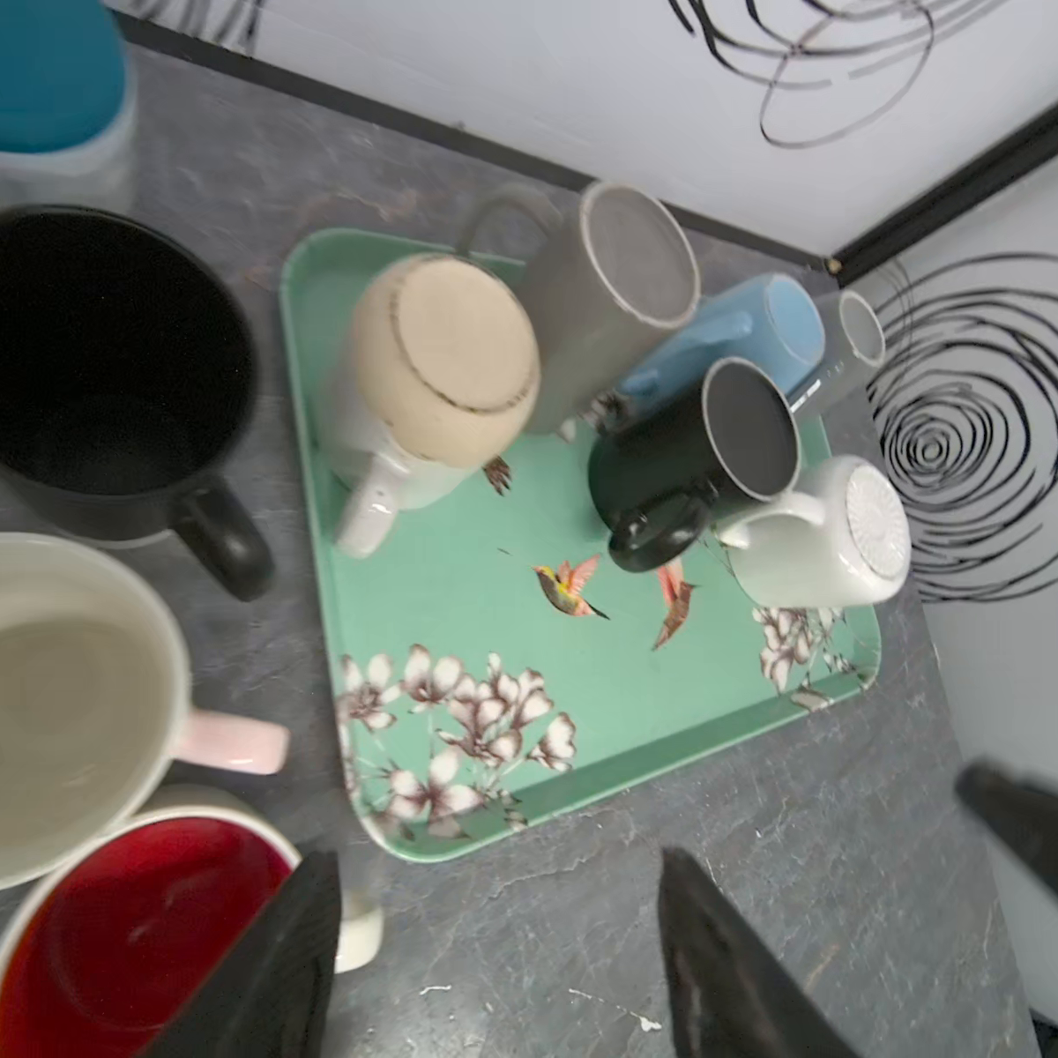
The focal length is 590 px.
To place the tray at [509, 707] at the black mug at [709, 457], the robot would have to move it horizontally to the right in the image.
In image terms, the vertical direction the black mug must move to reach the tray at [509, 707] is down.
